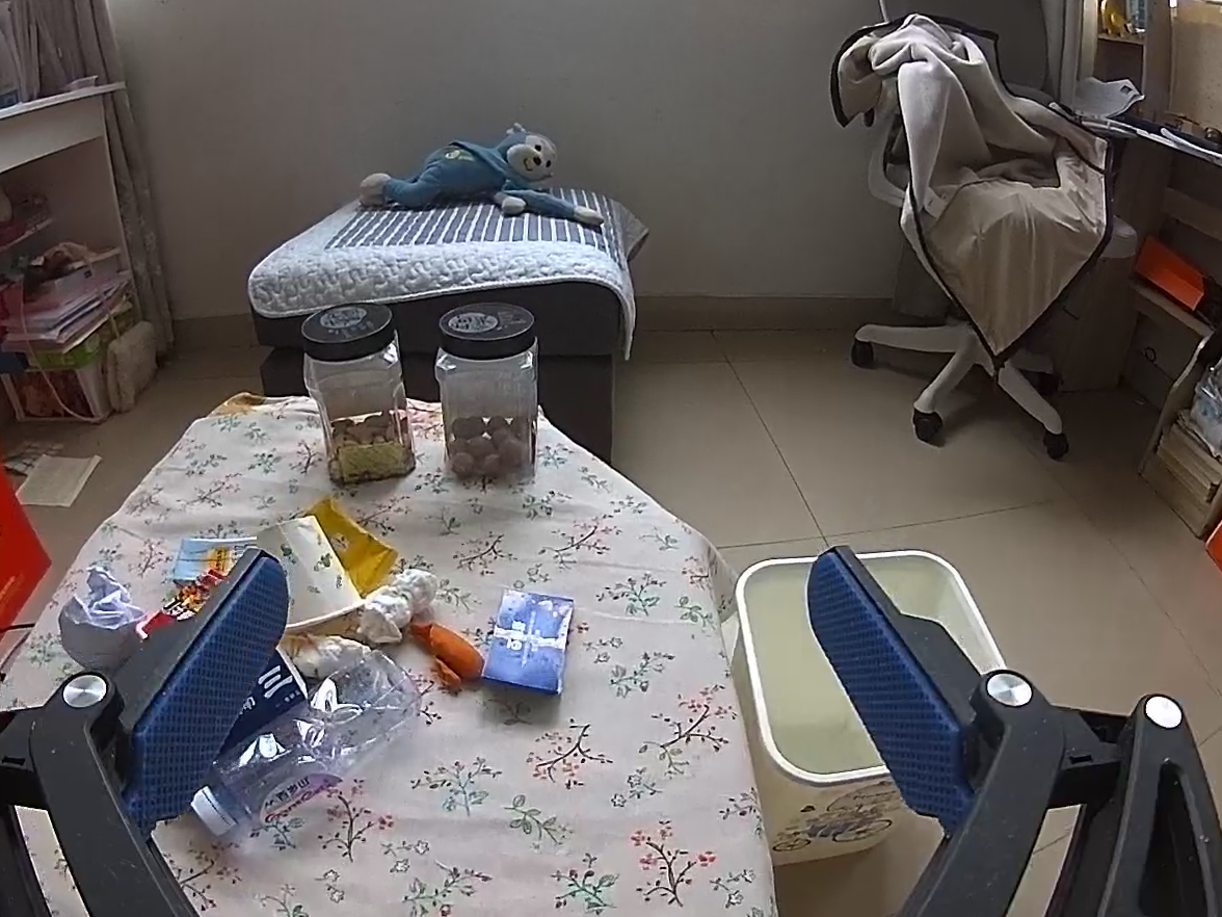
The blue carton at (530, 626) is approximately 5.4 centimetres in width.
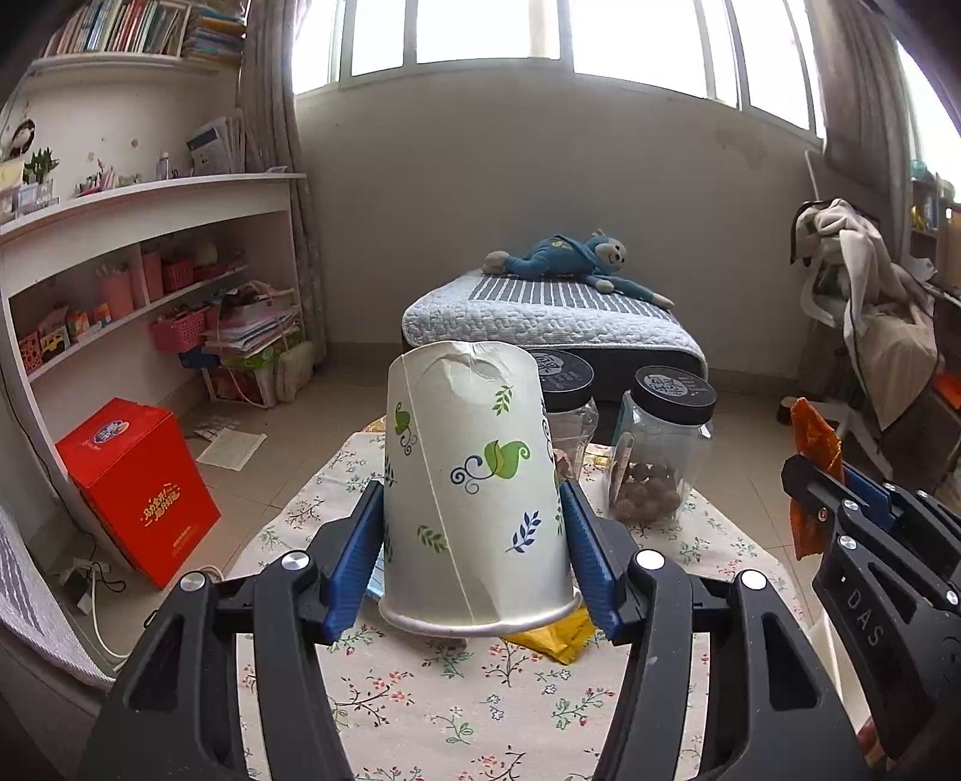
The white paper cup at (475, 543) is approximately 4.7 centimetres in width.
